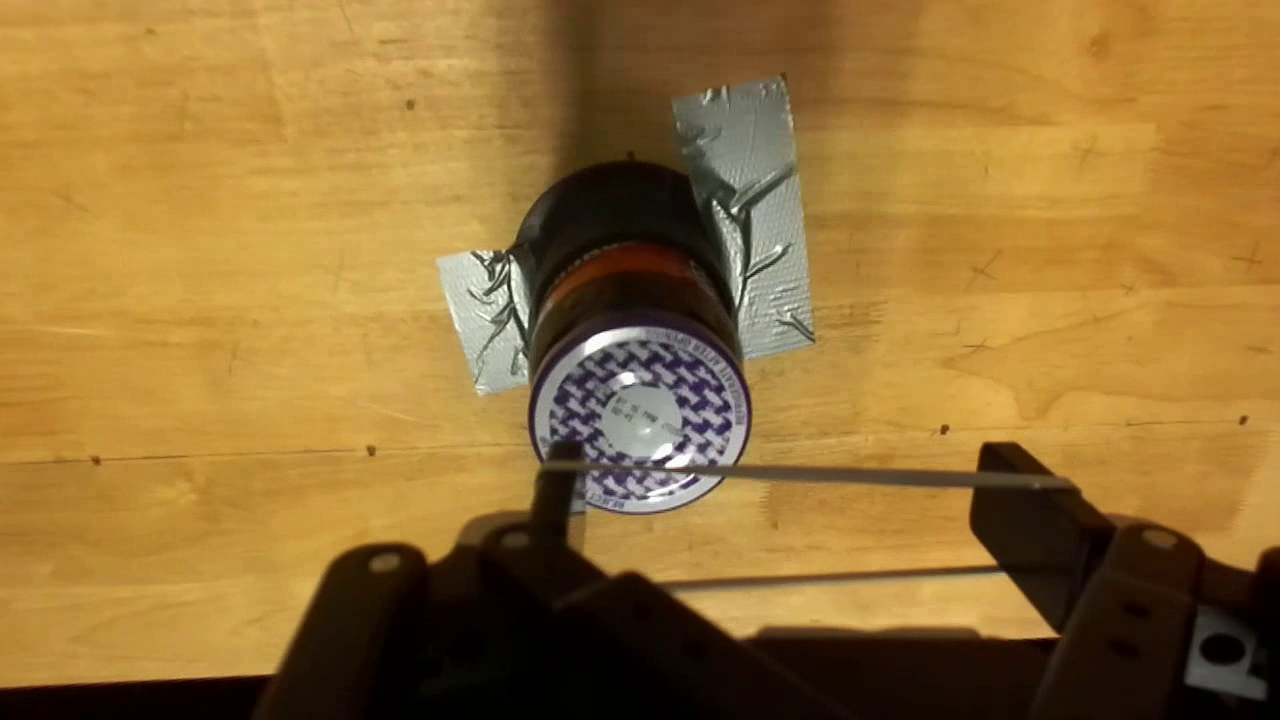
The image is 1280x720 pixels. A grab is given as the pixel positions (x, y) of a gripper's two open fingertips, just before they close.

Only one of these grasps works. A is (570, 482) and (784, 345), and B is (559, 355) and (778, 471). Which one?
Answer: A

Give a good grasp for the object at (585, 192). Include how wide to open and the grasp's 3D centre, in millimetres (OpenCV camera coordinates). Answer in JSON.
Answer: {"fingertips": [[501, 371], [769, 338]], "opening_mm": 87, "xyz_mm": [-3, -3, 235]}

